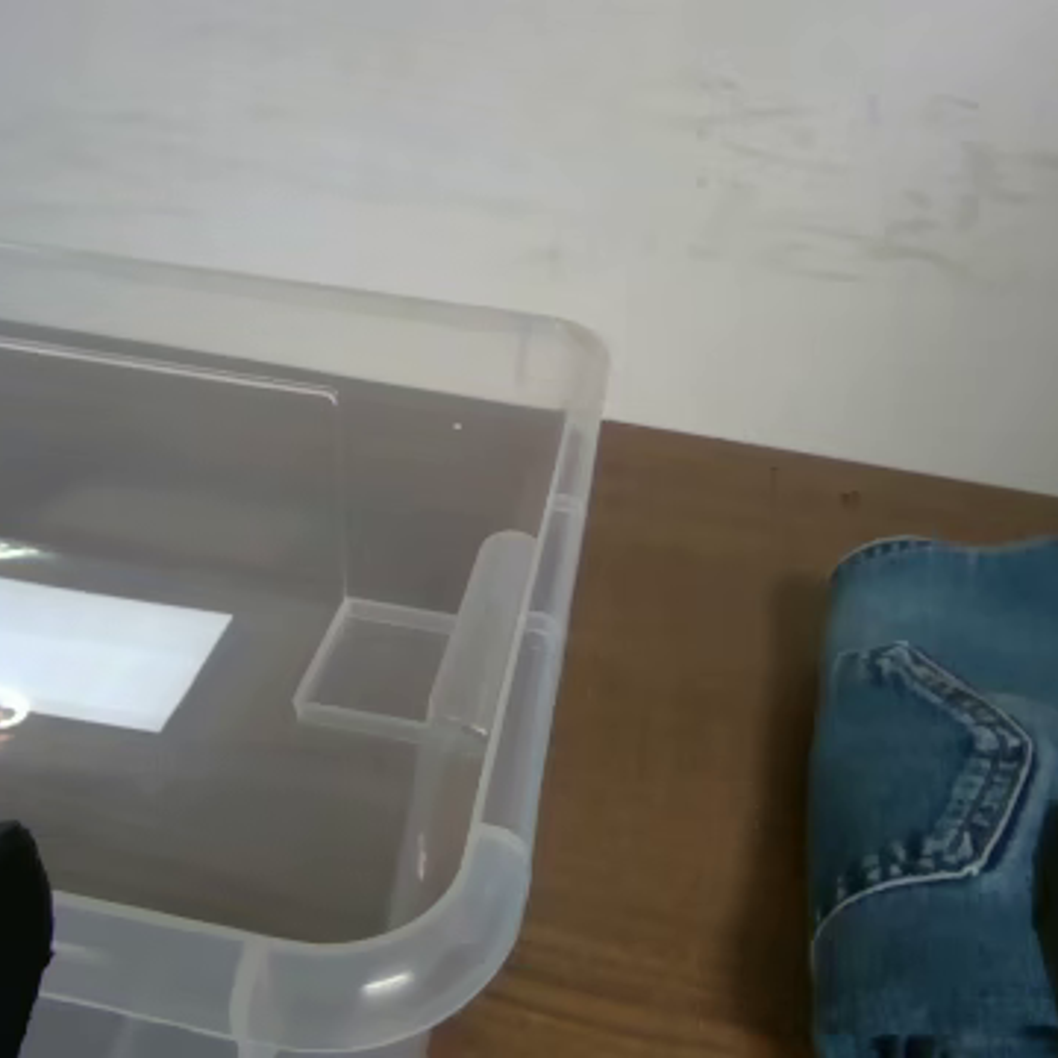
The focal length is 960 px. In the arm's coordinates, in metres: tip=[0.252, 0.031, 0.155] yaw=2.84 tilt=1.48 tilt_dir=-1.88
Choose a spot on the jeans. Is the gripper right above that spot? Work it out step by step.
Jeans: pixel (1053, 674)
Where the gripper would land: below the picture
Gap right in the picture ≈ 0.203 m
Gap up in the picture ≈ 0.197 m
Picture right, in the arm's axes = (cos(yaw), sin(yaw)) = (cos(2.84), sin(2.84)) = (-0.955, 0.297)
Picture up, in the arm's axes = (-sin(yaw), cos(yaw)) = (-0.297, -0.955)
Move = gap right × picture right + gap up × picture up = 0.203 × (-0.955, 0.297) + 0.197 × (-0.297, -0.955) = (-0.252, -0.128) m
Target = tip + move = (0.252, 0.031) + (-0.252, -0.128) = (0.000, -0.097) m
Distance to move = √((-0.252)² + (-0.128)²) = 0.283 m
Lined up (within 0.02 m)? 0.283 ≥ 0.02, so no
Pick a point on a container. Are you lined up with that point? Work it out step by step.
Container: pixel (74, 542)
Where the gripper would land: below the picture
Gap right in the picture ≈ -0.175 m
Gap up in the picture ≈ 0.294 m
Picture right, in the arm's axes = (cos(yaw), sin(yaw)) = (cos(2.84), sin(2.84)) = (-0.955, 0.297)
Picture up, in the arm's axes = (-sin(yaw), cos(yaw)) = (-0.297, -0.955)
Move = gap right × picture right + gap up × picture up = -0.175 × (-0.955, 0.297) + 0.294 × (-0.297, -0.955) = (0.080, -0.333) m
Target = tip + move = (0.252, 0.031) + (0.080, -0.333) = (0.332, -0.302) m
Distance to move = √(0.080² + (-0.333)²) = 0.342 m
Lined up (within 0.02 m)? 0.342 ≥ 0.02, so no
